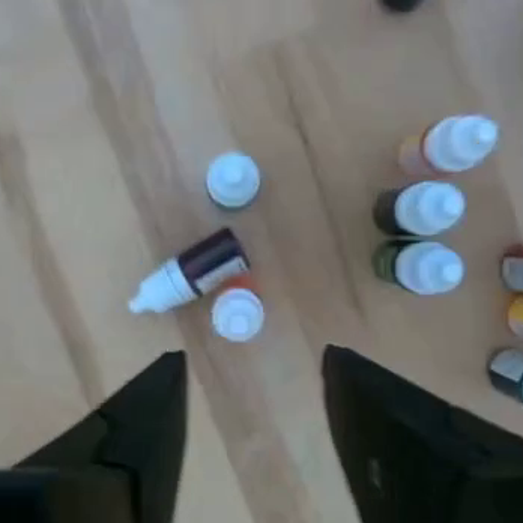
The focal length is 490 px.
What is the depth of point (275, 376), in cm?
19.7
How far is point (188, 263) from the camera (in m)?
0.178
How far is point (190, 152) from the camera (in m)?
0.191
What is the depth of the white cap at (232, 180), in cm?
15.8
